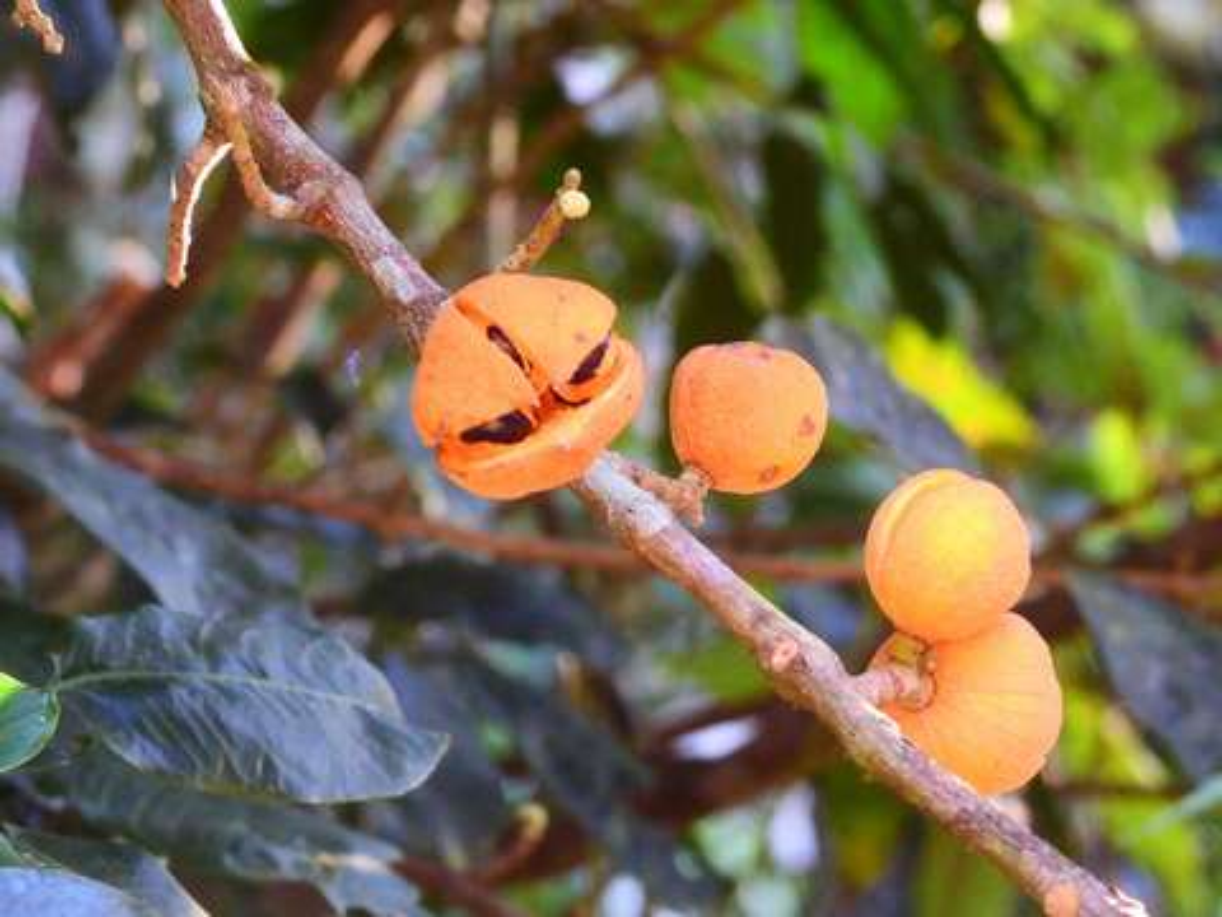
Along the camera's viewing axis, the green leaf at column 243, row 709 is 49.5 centimetres out.
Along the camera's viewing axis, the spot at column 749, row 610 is 40.7 centimetres out.
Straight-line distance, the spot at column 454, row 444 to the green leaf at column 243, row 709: 9.5 centimetres.
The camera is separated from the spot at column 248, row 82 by 44.5 centimetres.
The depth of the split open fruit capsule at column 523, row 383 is 41.8 centimetres.
